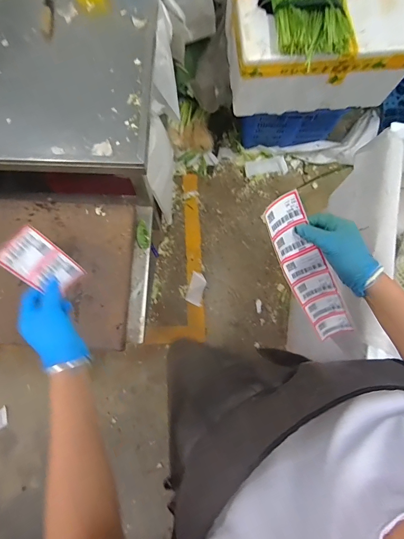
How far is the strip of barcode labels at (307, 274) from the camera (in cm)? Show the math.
Edge pixels: (276, 198), (336, 334)
Real size ≈ 25.4 cm
Size in the image = sqrt((336 - 276)^2 + (334 - 198)^2) = 149 px
Focal length ≈ 320 px
Distance = focal length * real size / size in the image = 320 * 25.4 / 149 = 54.6 cm
